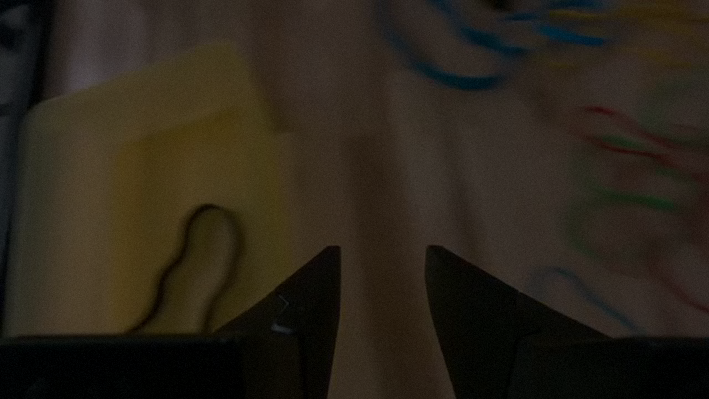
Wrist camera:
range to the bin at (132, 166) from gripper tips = 315 mm
